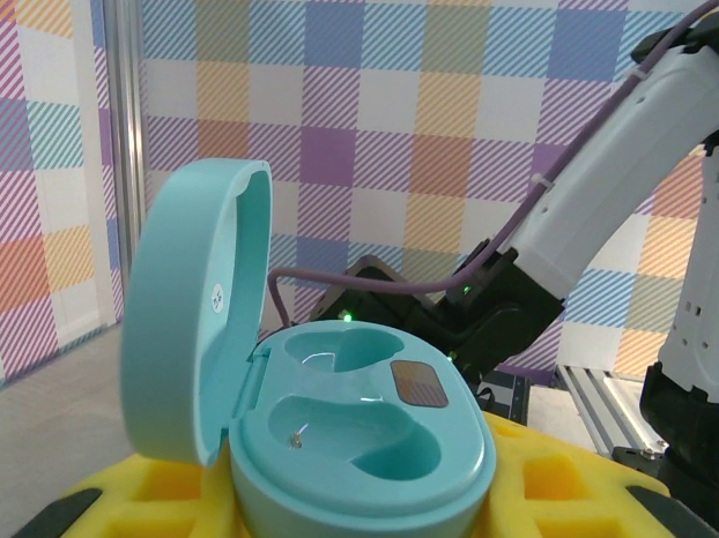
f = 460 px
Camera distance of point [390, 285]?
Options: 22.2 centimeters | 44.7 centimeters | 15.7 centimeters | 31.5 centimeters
31.5 centimeters
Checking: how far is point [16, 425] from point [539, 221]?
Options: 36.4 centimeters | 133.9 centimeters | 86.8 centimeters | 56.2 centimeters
56.2 centimeters
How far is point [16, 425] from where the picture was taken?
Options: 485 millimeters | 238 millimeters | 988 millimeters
485 millimeters
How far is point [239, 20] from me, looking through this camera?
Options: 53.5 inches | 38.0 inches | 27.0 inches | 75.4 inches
27.0 inches
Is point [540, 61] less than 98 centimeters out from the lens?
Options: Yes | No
Yes
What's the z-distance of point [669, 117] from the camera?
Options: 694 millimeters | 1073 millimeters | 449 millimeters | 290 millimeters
290 millimeters
